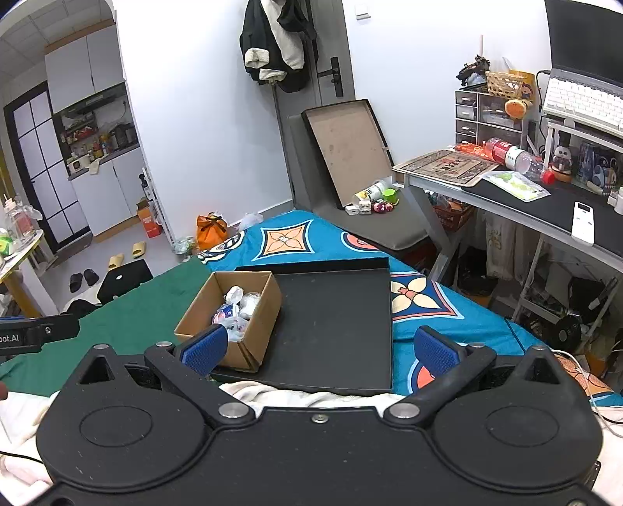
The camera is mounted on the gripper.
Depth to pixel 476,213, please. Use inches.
38 inches.
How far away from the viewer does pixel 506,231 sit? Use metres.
0.73 metres.
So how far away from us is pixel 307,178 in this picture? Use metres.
1.06 metres.
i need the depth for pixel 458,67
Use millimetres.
738 millimetres.
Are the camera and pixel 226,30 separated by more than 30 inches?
Yes.
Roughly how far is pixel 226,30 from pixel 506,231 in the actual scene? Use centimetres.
179 centimetres.
